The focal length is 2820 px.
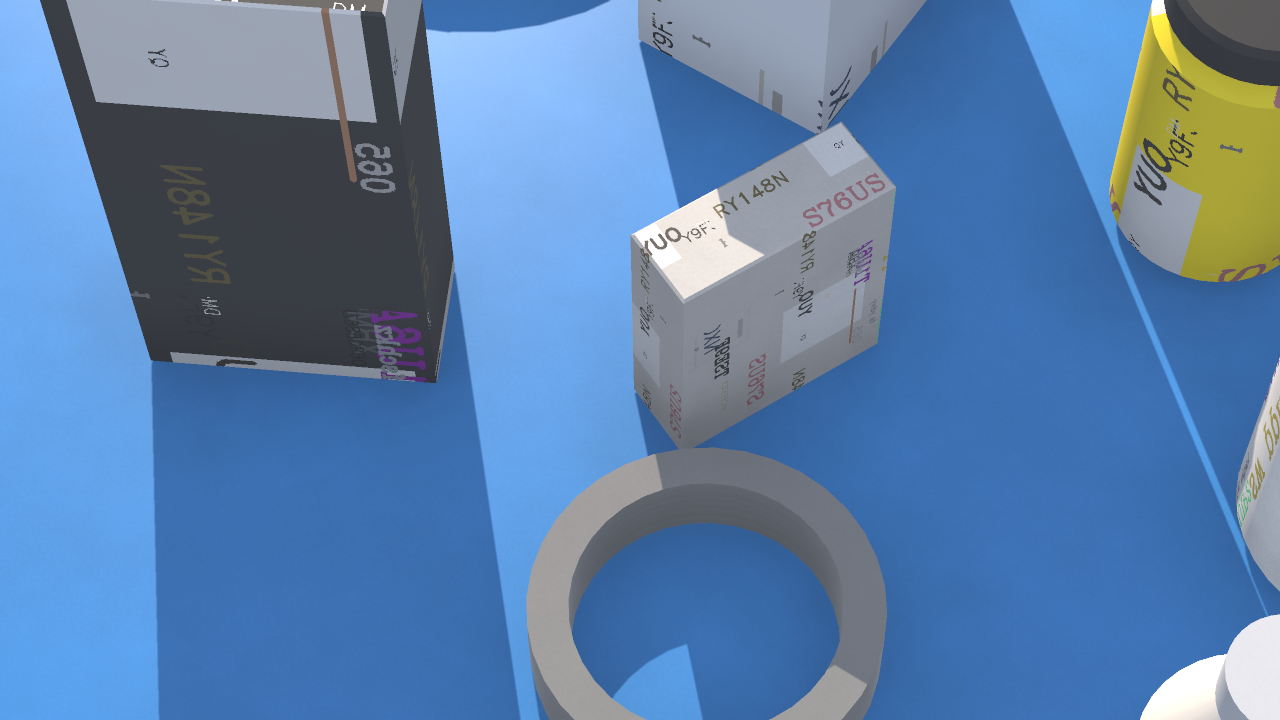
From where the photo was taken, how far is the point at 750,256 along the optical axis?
0.761m

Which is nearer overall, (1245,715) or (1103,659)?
(1245,715)

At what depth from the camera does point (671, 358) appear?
78.9 cm

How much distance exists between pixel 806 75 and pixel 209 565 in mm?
234

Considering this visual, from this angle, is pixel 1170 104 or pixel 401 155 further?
pixel 1170 104

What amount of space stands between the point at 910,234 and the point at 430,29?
171 millimetres

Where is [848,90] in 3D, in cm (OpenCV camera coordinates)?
(6.6, -8.5, 88.6)

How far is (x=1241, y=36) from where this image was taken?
2.495 feet

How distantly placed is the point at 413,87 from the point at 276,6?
0.210 feet

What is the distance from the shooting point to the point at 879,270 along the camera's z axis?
0.807m

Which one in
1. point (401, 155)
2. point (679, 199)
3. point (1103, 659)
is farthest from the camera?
point (679, 199)

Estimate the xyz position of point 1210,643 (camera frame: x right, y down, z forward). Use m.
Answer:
(0.161, 0.080, 0.793)

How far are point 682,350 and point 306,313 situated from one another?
0.114 m

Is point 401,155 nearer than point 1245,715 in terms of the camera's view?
No

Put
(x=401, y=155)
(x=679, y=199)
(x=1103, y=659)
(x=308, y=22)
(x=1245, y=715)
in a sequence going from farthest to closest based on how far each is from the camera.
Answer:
1. (x=679, y=199)
2. (x=1103, y=659)
3. (x=401, y=155)
4. (x=308, y=22)
5. (x=1245, y=715)

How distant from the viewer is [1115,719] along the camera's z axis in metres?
0.782

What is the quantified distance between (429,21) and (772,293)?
0.190 m

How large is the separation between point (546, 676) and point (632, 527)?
0.196ft

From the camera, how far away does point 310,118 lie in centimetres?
72.8

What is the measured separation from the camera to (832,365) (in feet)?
2.750

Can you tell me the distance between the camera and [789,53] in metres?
0.859

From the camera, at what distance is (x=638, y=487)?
79.4 centimetres

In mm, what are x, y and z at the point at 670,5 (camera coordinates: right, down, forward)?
(9, -110, 878)
